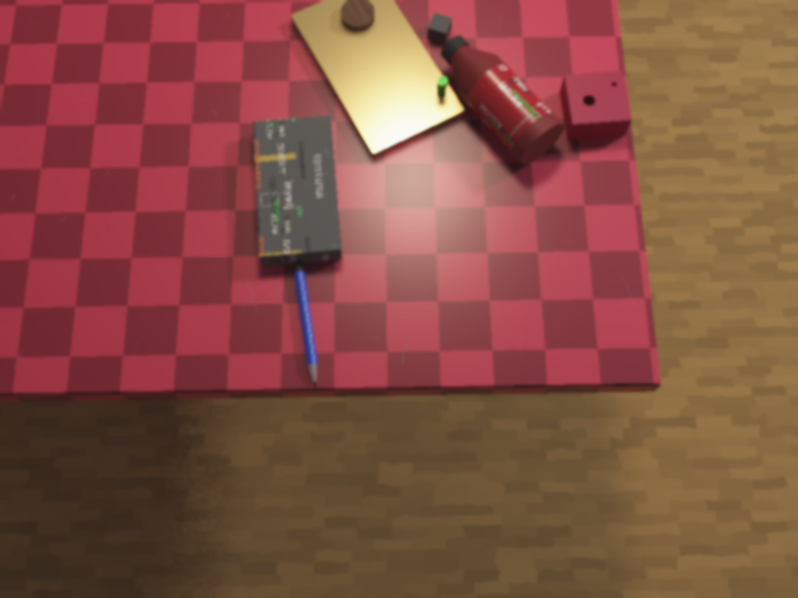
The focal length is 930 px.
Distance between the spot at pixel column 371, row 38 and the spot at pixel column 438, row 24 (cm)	7.4 cm
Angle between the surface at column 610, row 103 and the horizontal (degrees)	0 degrees
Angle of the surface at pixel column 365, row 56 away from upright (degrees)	90 degrees
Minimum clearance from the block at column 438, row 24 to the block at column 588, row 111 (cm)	13.5 cm
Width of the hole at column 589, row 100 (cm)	1.3 cm
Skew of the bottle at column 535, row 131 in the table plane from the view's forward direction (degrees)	38 degrees
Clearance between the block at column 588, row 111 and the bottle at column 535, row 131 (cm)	0.9 cm
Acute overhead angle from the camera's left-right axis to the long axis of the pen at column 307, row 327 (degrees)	80 degrees
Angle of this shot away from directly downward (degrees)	20 degrees
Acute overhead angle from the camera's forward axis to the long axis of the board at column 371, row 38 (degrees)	28 degrees
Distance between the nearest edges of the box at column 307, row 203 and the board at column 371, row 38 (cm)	2.1 cm
